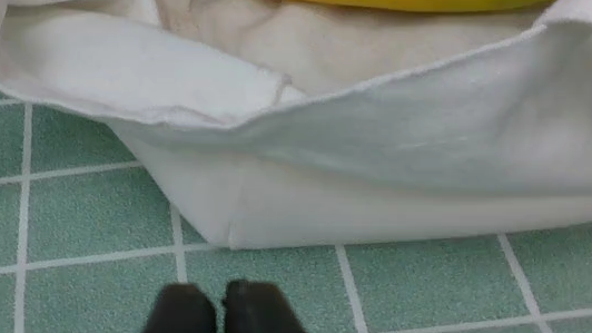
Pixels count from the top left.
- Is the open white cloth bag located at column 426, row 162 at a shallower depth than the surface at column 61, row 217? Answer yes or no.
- Yes
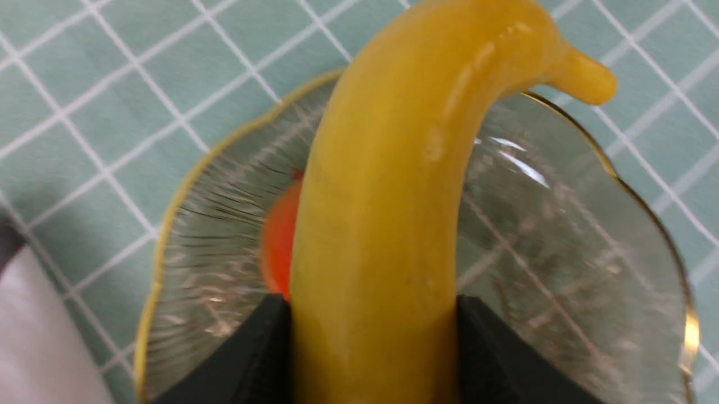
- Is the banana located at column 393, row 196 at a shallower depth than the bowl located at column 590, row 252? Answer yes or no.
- Yes
